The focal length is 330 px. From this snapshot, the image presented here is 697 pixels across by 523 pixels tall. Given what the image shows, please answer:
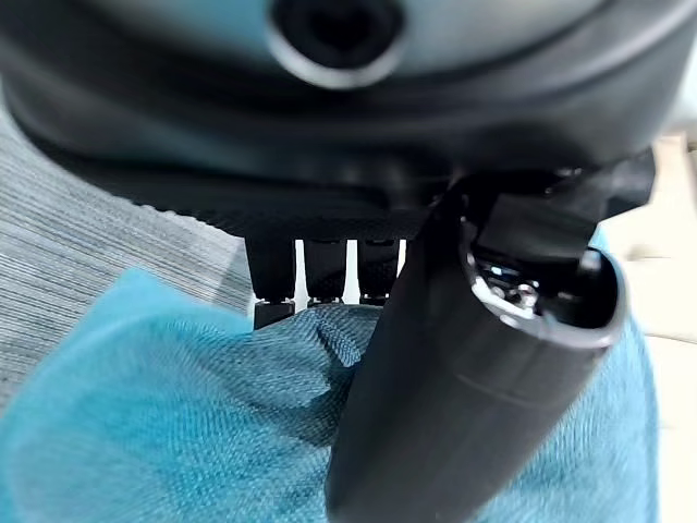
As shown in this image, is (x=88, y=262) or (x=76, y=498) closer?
(x=76, y=498)

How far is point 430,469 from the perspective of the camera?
7.8 centimetres

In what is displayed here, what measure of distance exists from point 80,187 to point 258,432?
0.619m

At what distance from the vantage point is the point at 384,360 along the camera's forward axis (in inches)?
3.24

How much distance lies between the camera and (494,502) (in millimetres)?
100

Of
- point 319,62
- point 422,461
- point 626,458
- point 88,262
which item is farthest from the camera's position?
point 88,262

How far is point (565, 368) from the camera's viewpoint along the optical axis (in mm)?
60

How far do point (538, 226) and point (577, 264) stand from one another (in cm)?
1.1

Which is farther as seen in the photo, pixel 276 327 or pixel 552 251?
pixel 276 327

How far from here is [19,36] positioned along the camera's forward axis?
0.042m

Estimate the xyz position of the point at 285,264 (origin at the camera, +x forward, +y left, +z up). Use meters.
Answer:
(0.113, 0.027, 0.003)

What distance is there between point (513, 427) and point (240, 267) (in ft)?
2.194

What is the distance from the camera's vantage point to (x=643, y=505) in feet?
0.354

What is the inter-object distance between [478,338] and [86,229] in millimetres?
652

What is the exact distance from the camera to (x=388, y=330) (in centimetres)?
8.2

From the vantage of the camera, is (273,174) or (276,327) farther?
(276,327)

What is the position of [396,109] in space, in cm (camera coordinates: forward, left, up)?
(5.2, -0.5, 2.6)

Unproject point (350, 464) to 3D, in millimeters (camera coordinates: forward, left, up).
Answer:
(92, 4, -53)

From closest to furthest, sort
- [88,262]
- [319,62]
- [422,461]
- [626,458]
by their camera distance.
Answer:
[319,62] < [422,461] < [626,458] < [88,262]

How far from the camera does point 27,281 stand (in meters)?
0.476

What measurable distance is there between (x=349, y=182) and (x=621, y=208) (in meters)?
0.056

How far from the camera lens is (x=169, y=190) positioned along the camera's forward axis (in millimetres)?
64
